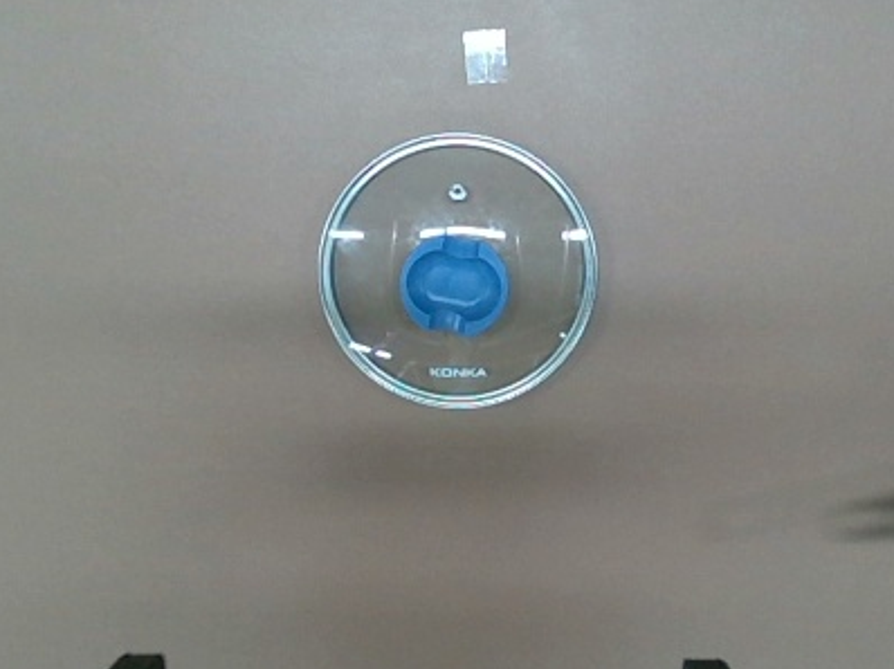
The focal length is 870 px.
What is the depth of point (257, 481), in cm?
56.4
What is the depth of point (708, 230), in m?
0.530
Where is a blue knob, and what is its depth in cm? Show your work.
Position in the image: (454, 275)
Endpoints: (404, 275), (507, 294)
Span in pixels = sqrt((507 - 404)**2 + (294 - 275)**2) = 105 px
Actual span ~ 5.9 cm
Depth = focal length * actual span / span in pixels = 870 * 5.9 / 105 = 48.9 cm
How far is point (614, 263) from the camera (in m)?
0.534
